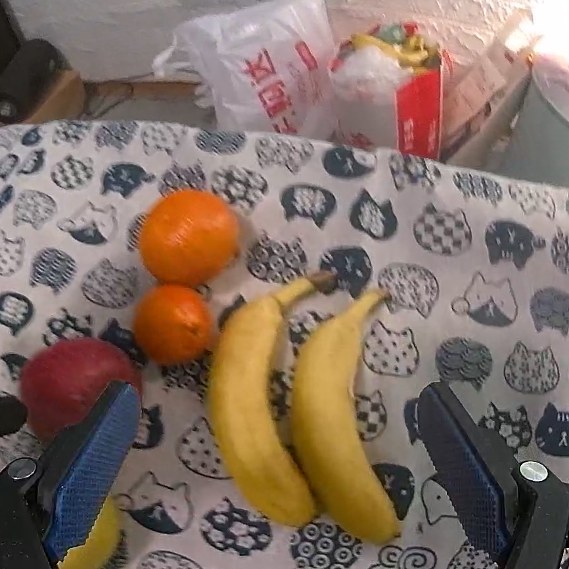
To fit around the big round orange at [188, 237], the fingers should spread 6.2 centimetres.
The red apple at [64, 379] has a depth from the camera of 18.6 centimetres.
Looking through the camera, the yellow-green fruit at [327, 445] is about 20.3 centimetres away.
